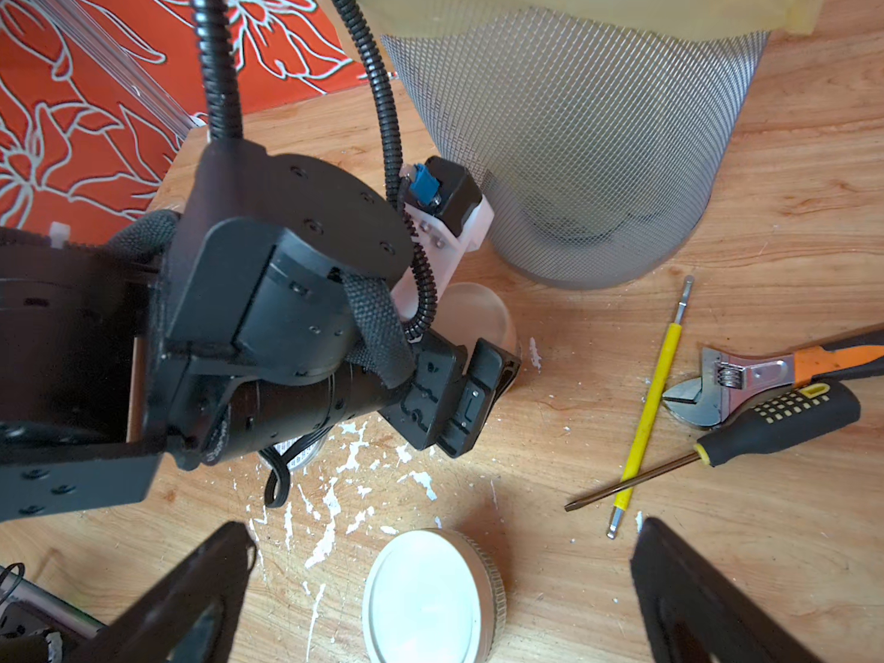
in-plane offset from the gripper axis to the lid at 433,599 = Left: 0.3 inches, then down: 6.5 inches
left or right from the fingertips to the black screwdriver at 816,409 = Right
forward reach from fingertips to the lid at 433,599 = 3.2 inches
